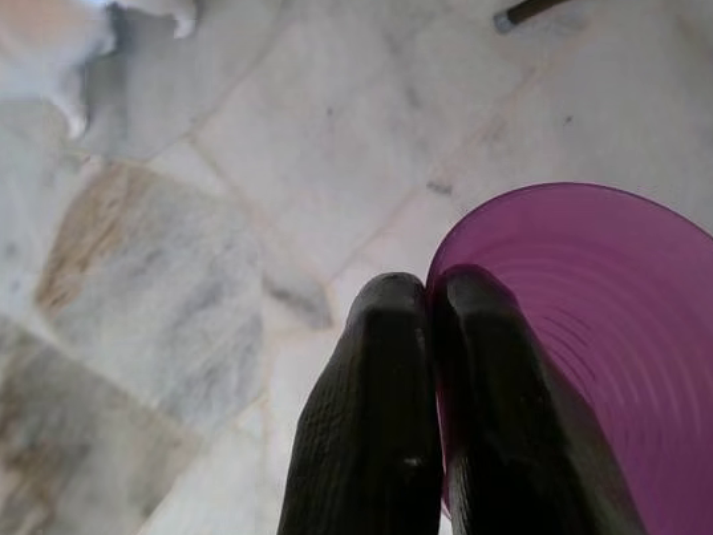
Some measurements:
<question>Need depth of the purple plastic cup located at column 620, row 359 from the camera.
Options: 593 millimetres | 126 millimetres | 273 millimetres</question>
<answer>126 millimetres</answer>
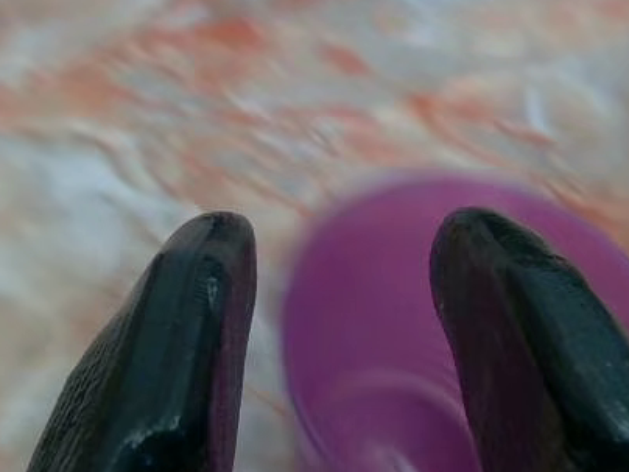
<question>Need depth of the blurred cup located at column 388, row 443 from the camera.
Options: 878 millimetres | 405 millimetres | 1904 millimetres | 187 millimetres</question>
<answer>187 millimetres</answer>
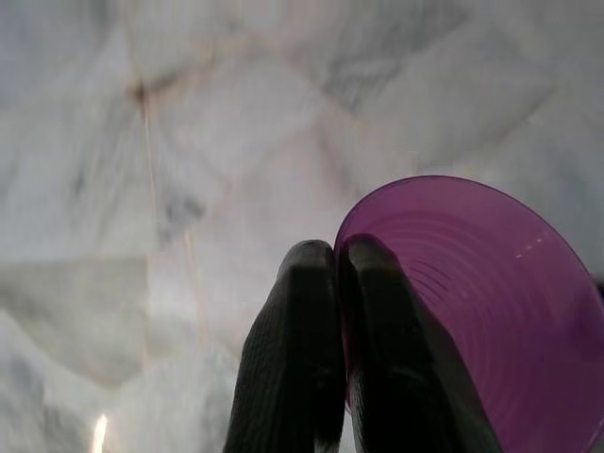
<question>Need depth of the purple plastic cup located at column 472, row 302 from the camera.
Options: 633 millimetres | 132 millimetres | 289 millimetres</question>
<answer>132 millimetres</answer>
